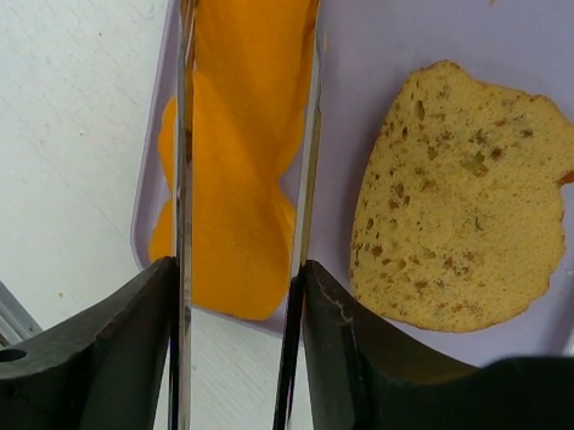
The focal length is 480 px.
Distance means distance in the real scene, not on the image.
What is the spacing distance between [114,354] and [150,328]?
2.6 cm

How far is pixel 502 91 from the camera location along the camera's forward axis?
192 millimetres

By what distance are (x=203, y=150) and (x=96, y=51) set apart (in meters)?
0.097

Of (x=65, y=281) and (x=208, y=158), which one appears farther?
(x=65, y=281)

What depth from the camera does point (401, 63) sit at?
0.220 metres

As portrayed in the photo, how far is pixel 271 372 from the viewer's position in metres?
0.269

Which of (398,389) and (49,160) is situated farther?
(49,160)

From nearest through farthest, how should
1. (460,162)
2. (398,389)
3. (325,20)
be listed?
(398,389) → (460,162) → (325,20)

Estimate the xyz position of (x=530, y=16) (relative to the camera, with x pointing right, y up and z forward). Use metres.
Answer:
(0.102, 0.084, 0.206)

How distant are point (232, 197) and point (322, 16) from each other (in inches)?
3.66

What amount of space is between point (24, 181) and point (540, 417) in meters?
0.308

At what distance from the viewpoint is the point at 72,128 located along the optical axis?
26.7cm

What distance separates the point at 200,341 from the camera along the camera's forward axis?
276mm

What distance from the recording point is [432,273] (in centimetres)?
21.1

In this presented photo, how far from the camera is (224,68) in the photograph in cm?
20.9

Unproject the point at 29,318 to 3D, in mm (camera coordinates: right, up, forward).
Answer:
(-173, -70, 308)

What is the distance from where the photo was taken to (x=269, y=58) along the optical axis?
210mm

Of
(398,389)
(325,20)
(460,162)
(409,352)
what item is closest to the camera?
(398,389)

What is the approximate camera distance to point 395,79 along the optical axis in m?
0.222

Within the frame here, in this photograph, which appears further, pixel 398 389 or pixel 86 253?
pixel 86 253

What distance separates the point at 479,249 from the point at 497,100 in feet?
0.201

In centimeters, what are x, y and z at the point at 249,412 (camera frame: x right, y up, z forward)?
(-2.2, -11.6, 27.7)

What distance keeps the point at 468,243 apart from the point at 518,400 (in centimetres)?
18.3
